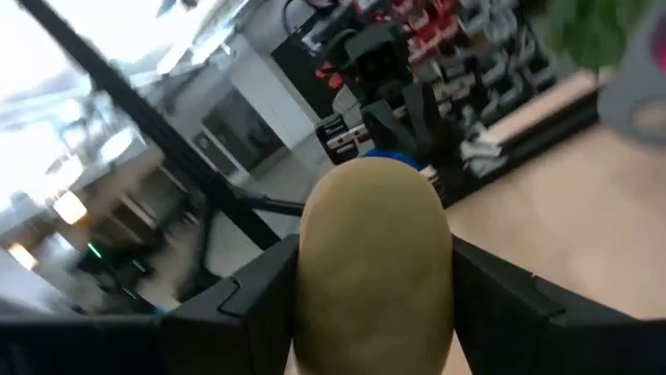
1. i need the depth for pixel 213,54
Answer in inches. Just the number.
193.4
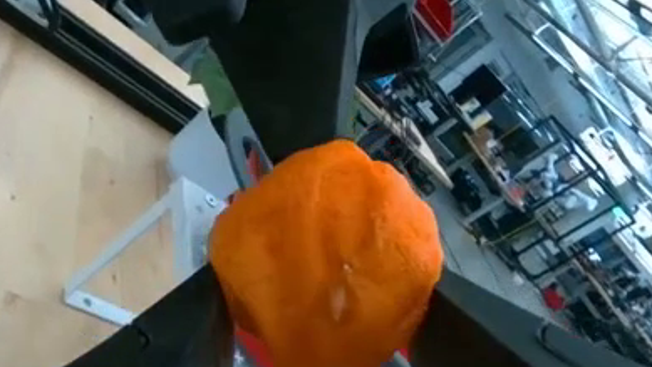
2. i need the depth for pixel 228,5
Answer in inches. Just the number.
2.8
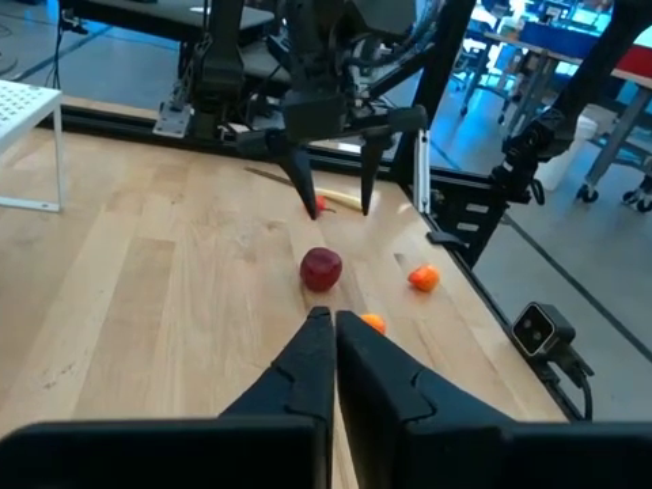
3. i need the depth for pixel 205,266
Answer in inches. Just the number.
18.3
